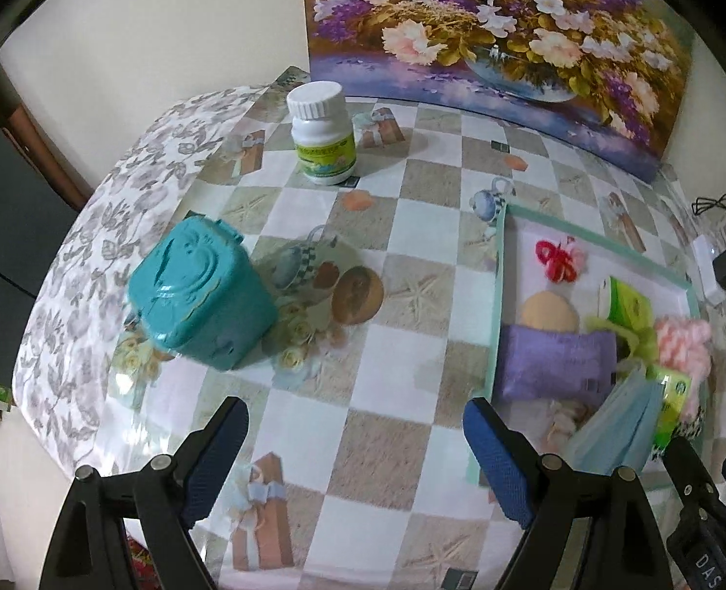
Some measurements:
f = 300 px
In terms of distance to the camera, which is greater: the checked tablecloth near column 404, row 258 or the teal box near column 199, row 307? the checked tablecloth
In terms of distance to the camera, which is greater: the point at column 107, row 245 or the white bottle near column 322, row 131? the point at column 107, row 245
In terms of distance to the camera, which is greater: the point at column 391, row 381 or the point at column 243, row 224? the point at column 243, row 224
In terms of distance to the camera, which is greater: the point at column 166, row 96 or the point at column 382, row 236? the point at column 166, row 96
In terms of distance to the camera, which is greater: the point at column 389, row 535 or the point at column 328, row 248? the point at column 328, row 248
Estimate how far the white bottle near column 322, row 131 lies from the teal box near column 199, row 307 in the physical scene. Roughly is fine. Spell it out. eighteen centimetres
Measure the straight-line distance from the point at column 382, row 236 to the checked tablecloth near column 404, row 258. Roughly is fine. Spell it out. three centimetres
